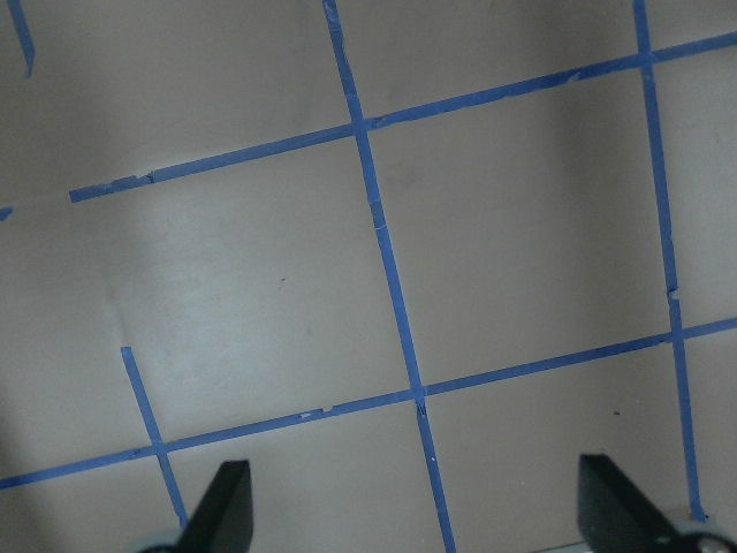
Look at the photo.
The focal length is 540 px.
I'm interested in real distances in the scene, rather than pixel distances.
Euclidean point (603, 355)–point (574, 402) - 51 millimetres
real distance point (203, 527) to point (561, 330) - 418 millimetres
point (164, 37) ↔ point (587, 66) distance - 338 millimetres
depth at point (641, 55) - 428 millimetres
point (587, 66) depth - 429 millimetres
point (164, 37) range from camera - 422 millimetres
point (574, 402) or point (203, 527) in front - point (203, 527)
